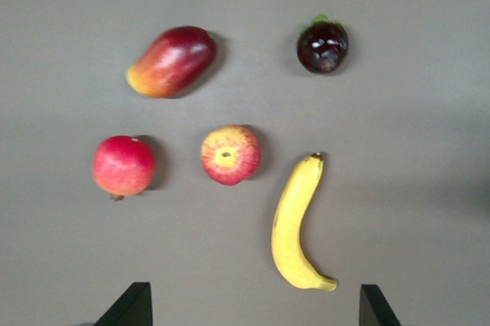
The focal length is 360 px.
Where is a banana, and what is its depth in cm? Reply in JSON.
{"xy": [291, 262], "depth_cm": 46.5}
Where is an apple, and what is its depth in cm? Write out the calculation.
Position in the image: (231, 148)
Endpoints: (203, 168), (257, 141)
Size in the image = √((257 − 203)² + (168 − 141)²) = 60 px
True size ≈ 7.3 cm
Depth = focal length × true size ÷ size in the image = 360 × 7.3 ÷ 60 = 43.8 cm
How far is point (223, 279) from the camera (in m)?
0.522
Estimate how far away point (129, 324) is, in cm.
12.7
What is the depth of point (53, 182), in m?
0.529
